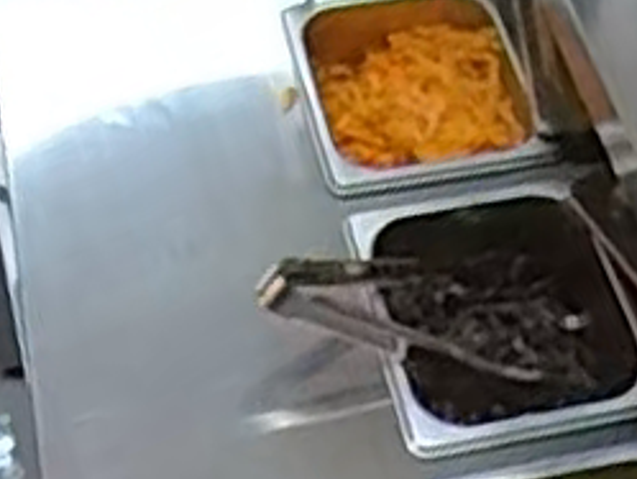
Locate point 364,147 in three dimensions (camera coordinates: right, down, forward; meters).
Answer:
(0.031, -0.063, 1.011)

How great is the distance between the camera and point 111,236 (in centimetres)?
93.0

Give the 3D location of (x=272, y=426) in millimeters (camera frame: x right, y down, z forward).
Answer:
(-27, 110, 896)

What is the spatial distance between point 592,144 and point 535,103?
0.06 meters

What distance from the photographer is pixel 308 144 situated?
0.96m

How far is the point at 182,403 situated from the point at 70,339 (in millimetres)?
77

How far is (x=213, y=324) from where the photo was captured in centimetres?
90.5

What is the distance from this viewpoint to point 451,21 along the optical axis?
1052 millimetres

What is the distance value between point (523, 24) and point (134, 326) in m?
0.36

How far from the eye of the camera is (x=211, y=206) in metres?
0.94

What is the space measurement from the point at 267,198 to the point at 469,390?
17.6 centimetres

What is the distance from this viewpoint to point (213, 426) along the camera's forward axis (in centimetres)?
89.4

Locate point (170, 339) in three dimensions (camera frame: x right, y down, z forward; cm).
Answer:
(-8.9, 5.9, 90.3)

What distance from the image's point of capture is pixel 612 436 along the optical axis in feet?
2.77

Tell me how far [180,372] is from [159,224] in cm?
9.6

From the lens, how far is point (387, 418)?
88.8 centimetres

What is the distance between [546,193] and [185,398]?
0.835 ft

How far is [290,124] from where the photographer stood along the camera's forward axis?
96.0 cm
